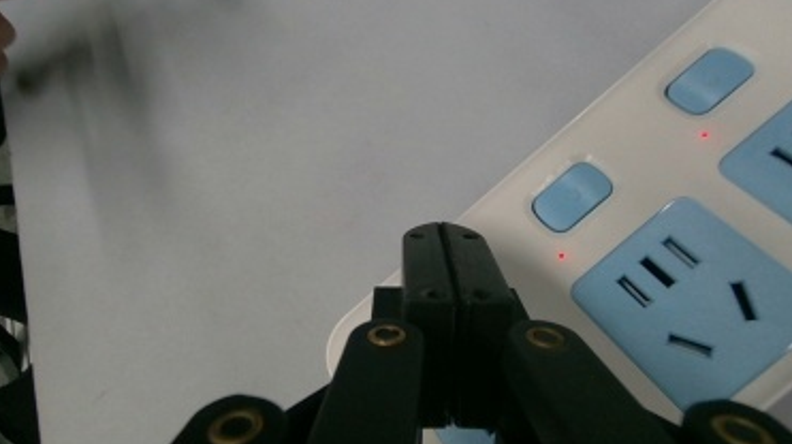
Q: Would shoving the blue socket leftward bring it closer to the middle of the picture?
A: Yes
Q: On which side should I place a label so it stays clear of the blue socket, right or left?
A: Left
Q: Which has less clearance from the photo's top edge, the blue button seen at (571, 195) or the blue socket?
A: The blue button
Q: If you wanted to hide one of these under the other, which would go on top, the blue socket or the blue button seen at (571, 195)?
A: The blue socket
Q: If the screen darkens row by row starting at the top, which of the blue socket or the blue button seen at (571, 195) goes dark first?
A: The blue button
